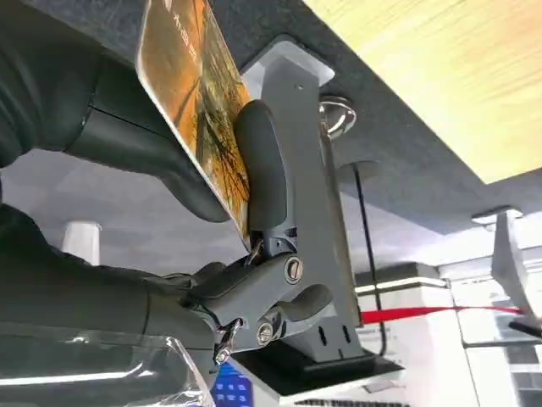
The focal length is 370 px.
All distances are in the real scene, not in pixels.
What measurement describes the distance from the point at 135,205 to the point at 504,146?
2293 mm

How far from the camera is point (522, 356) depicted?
4780 millimetres

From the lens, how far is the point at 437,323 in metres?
4.76

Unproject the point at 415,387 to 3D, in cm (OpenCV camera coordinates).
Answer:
(173.8, 222.8, 444.5)

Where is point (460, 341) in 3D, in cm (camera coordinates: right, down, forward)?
(255.8, 186.8, 501.6)

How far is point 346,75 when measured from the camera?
1.41 meters

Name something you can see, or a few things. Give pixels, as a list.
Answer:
- card [196,94]

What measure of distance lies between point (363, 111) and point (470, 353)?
482.1 centimetres

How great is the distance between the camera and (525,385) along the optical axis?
15.447 ft

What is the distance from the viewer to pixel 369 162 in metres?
2.11

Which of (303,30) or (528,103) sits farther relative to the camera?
(303,30)

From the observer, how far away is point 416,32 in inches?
9.91

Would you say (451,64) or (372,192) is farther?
(372,192)

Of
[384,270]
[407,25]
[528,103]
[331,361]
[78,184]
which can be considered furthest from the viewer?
[384,270]

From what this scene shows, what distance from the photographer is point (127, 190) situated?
85.24 inches

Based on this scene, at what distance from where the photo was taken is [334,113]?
1.64 m

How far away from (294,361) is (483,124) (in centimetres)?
67.6

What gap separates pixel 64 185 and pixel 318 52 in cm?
159.3
